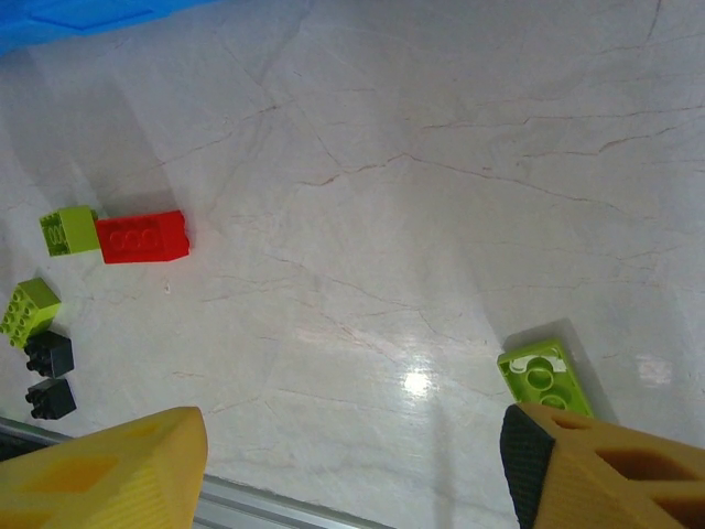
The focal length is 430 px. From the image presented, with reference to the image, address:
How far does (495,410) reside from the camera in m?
0.243

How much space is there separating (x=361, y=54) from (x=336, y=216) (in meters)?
0.087

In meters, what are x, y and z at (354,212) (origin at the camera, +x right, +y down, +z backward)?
(0.004, -0.031, -0.247)

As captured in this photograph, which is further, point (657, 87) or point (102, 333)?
point (102, 333)

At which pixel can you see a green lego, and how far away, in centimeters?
(540, 375), 22.0 centimeters

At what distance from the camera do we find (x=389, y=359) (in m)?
0.262

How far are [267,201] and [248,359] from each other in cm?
11.6

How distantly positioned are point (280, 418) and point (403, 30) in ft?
0.846

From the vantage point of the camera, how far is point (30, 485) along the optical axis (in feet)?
0.203

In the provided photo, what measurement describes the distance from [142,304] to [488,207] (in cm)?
26.8

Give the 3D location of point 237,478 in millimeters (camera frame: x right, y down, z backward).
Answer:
(-89, 171, -346)

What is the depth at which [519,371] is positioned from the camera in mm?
221

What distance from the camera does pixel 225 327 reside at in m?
0.309

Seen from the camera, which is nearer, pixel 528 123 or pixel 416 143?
pixel 528 123

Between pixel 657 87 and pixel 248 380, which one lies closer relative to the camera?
pixel 657 87

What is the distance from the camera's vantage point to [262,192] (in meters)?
0.268

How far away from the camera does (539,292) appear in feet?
0.715

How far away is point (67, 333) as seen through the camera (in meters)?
0.388
